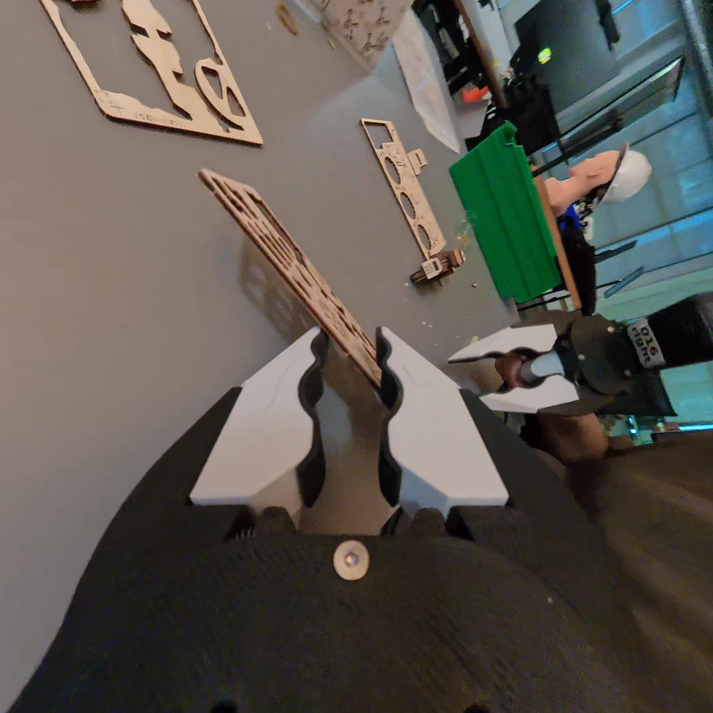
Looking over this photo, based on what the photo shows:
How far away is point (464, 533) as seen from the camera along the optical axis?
0.061m

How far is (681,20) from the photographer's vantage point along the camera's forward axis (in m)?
4.338

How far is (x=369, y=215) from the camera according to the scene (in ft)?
0.932

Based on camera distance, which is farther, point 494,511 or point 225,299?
point 225,299

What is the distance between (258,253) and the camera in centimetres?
17.4

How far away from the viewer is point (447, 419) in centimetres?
8.3

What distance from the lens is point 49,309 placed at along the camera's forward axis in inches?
4.02

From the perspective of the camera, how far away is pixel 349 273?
238 mm

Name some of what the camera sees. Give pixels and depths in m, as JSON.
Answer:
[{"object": "green bin", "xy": [501, 216], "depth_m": 0.530}, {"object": "thin wooden parts sheet", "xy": [293, 270], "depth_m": 0.128}, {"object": "table", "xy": [119, 193], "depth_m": 0.126}]

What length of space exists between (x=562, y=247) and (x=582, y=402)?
1610 millimetres

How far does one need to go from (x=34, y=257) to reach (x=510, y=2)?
7.728 m

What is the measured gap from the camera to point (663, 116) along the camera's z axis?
4.831 metres

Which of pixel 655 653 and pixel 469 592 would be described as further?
pixel 655 653

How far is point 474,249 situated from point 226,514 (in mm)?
582

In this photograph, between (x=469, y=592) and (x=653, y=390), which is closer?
(x=469, y=592)

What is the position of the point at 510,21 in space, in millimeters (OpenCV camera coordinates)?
(2476, -5371, 4800)

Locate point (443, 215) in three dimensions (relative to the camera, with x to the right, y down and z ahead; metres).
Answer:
(0.131, -0.213, 0.453)

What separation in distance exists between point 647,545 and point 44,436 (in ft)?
1.254
